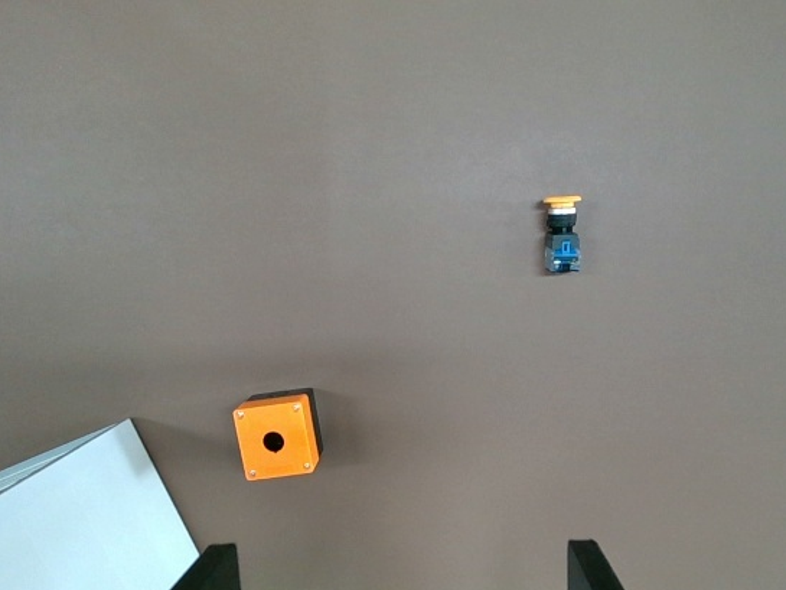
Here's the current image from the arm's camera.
Along the tool axis, the cube located at x=279, y=439 sits beyond the tool tip by 0.414 m.
In this image, the cube located at x=279, y=439 sits on the gripper's left.
